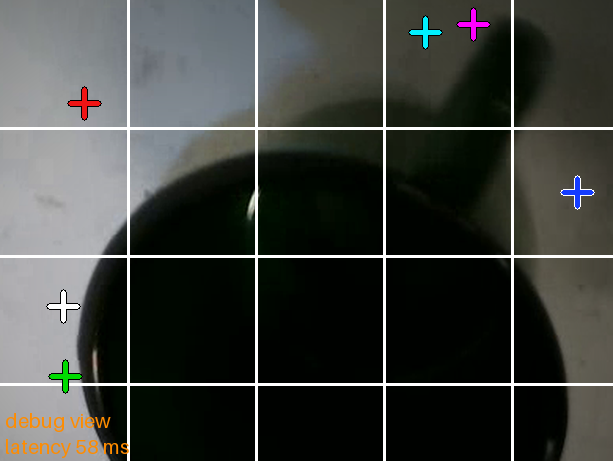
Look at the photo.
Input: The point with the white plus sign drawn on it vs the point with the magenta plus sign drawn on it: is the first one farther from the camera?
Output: Yes.
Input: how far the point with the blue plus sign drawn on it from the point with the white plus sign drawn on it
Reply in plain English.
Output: The distance from the point with the blue plus sign drawn on it to the point with the white plus sign drawn on it is 14.6 centimetres.
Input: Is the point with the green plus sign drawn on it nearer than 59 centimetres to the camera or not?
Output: Yes.
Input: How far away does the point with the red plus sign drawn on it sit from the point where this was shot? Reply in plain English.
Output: The estimated depth of the point with the red plus sign drawn on it from the camera is 24.9 centimetres.
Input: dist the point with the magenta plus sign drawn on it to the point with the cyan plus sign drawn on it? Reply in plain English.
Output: The distance of the point with the magenta plus sign drawn on it from the point with the cyan plus sign drawn on it is about 1.1 centimetres.
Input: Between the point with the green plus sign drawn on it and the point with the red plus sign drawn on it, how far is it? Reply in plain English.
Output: A string stretched from the point with the red plus sign drawn on it to the point with the green plus sign drawn on it would measure 8.5 centimetres.
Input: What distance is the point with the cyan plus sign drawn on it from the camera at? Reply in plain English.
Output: The depth of the point with the cyan plus sign drawn on it is 22.1 centimetres.
